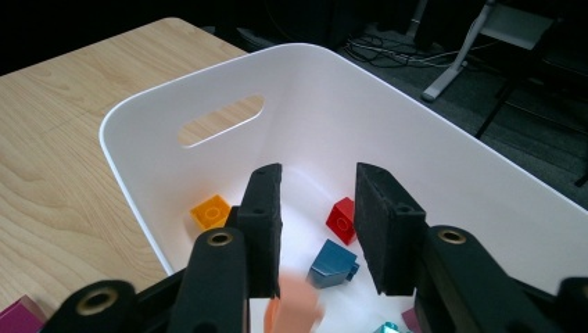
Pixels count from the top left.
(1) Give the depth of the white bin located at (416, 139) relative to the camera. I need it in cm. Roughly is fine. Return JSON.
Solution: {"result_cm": 21}
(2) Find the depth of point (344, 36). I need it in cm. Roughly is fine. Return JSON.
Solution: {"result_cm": 171}
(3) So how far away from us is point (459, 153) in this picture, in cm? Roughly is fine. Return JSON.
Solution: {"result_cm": 19}
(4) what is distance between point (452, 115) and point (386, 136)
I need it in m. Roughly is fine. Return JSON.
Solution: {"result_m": 1.44}
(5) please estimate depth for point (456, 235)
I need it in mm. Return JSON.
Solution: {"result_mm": 69}
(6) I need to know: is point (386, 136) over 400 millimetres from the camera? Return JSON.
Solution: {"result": false}
